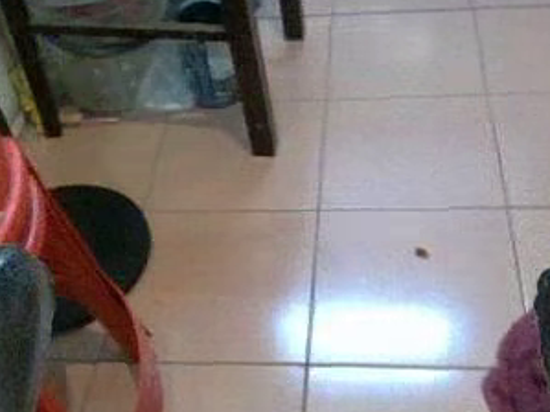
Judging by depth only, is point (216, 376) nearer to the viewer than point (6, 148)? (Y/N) N
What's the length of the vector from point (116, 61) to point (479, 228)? Somewhere around 0.603 m.
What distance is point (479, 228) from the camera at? The depth is 1.006 m.
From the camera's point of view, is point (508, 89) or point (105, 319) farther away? Point (508, 89) lies farther out.
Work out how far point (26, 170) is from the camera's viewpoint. It's 0.611 m away.
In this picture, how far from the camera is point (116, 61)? I'd estimate 1.174 m.
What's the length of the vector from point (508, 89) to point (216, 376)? Around 0.659 m, point to point.
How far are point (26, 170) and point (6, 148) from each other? Roughly 0.024 m in a straight line.
